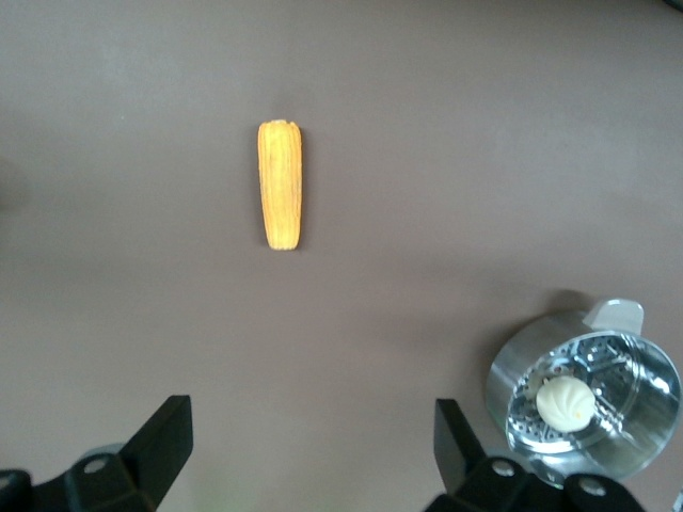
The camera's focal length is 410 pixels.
1. Are the camera and the white bun seen at (565,403) separated by more than 40 cm?
Yes.
2. Please tell me the depth of the spot at (567,176) as seen from the camera. Report lengths in centimetres.
Approx. 54.1 cm.
3. How far away does the spot at (438,251) sit from the point where this was shot in centimetres?
Approx. 55.9 cm.
4. quick q: the spot at (502,249) under 140 cm from the cam?
Yes.
5. Would the spot at (665,85) be more than 20 cm from the camera in this shot?
Yes.
6. Report the depth value at the spot at (440,307). Report lengths in centimetres.
Approx. 58.0 cm.
